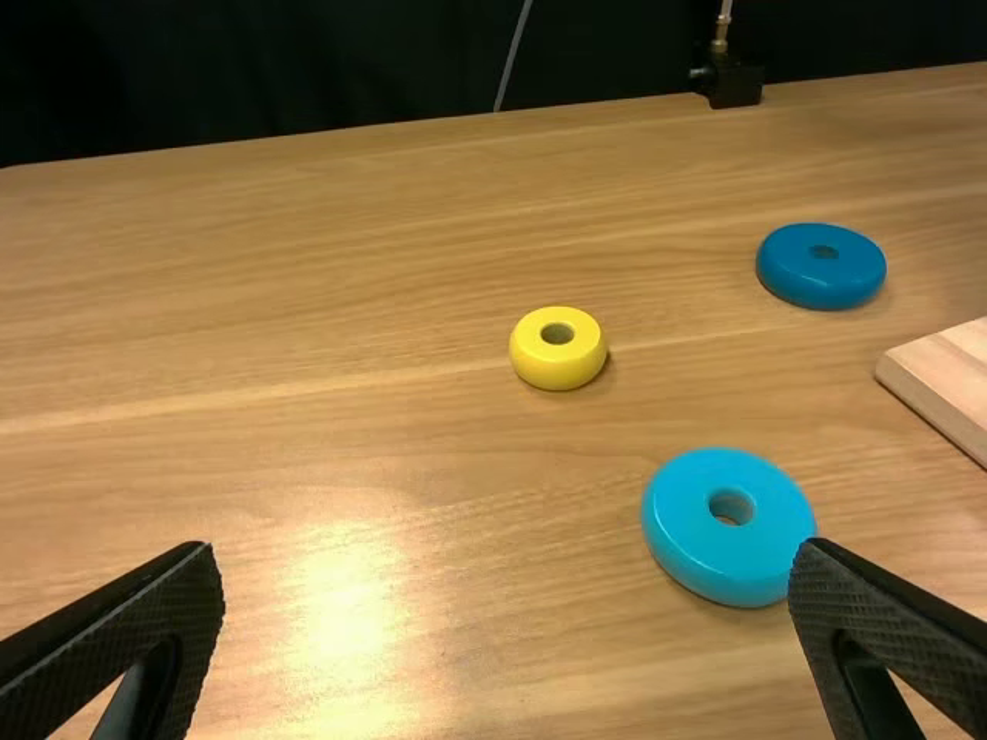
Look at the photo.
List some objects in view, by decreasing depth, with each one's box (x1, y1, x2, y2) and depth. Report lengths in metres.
1. black clamp: [689, 0, 765, 109]; 0.532 m
2. yellow ring: [509, 307, 608, 390]; 0.290 m
3. wooden board: [876, 318, 987, 467]; 0.263 m
4. light blue ring: [642, 449, 816, 607]; 0.203 m

